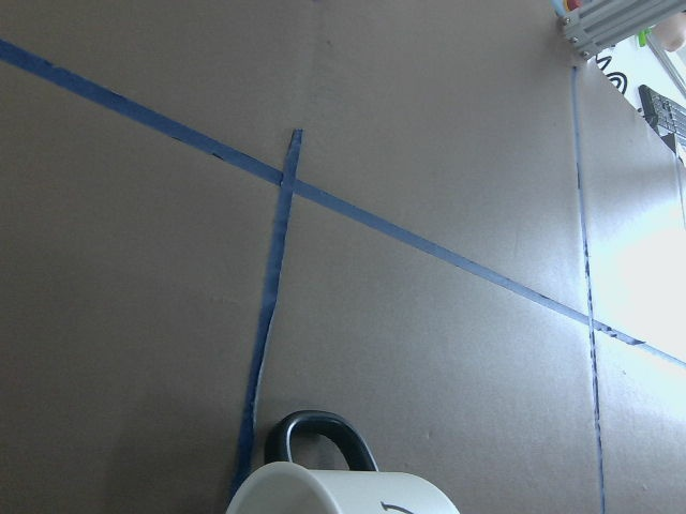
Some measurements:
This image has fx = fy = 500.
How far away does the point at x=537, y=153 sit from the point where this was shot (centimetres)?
53.3
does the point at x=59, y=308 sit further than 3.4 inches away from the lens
yes
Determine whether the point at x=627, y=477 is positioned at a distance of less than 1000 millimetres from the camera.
yes
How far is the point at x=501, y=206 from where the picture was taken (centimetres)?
46.3
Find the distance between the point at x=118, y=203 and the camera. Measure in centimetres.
23.9
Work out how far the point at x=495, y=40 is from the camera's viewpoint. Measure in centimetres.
52.3
